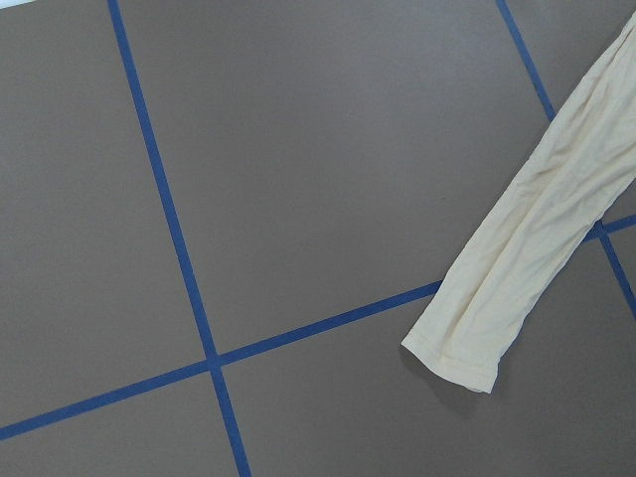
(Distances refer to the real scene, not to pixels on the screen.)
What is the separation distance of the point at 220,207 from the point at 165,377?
6.35 inches

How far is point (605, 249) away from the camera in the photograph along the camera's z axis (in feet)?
1.514

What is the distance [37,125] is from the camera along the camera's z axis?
0.441 meters

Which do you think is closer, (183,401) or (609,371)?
(183,401)

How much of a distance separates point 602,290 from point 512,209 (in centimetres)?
11.9

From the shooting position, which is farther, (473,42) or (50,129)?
(473,42)

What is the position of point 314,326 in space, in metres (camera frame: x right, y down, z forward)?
(-0.004, 0.079, 0.426)

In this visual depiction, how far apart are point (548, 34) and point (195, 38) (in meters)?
0.378

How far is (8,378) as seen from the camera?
1.306 feet

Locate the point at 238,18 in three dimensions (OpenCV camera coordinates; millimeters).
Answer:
(-83, -231, 478)

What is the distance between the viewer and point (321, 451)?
1.334 ft

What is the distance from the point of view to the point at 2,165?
0.432m

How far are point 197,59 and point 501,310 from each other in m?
0.385

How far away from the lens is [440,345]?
42.2 cm

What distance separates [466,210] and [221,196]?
24.1 centimetres

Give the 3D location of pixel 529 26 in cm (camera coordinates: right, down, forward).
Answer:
(23.0, -23.4, 50.2)

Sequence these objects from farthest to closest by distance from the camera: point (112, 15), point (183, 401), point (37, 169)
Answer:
1. point (112, 15)
2. point (37, 169)
3. point (183, 401)

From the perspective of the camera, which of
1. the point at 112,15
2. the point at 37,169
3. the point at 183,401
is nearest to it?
the point at 183,401

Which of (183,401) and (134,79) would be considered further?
(134,79)

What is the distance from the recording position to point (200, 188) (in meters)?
0.442

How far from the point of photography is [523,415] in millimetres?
426

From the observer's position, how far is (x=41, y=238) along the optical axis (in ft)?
1.384

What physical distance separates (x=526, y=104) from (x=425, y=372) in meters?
0.295
